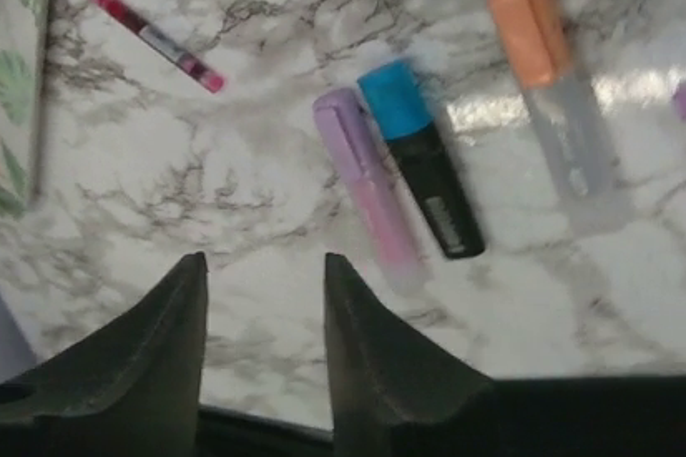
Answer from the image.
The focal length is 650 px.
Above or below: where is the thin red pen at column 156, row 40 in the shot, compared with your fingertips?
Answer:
Above.
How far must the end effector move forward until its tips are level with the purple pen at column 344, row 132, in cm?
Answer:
15.1 cm.
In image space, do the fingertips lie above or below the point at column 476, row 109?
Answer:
Below.
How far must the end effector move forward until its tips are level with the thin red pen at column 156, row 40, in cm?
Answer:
23.0 cm.
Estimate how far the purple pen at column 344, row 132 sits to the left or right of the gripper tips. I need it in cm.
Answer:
3.4 cm right.
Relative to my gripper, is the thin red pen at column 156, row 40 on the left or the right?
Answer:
Left.
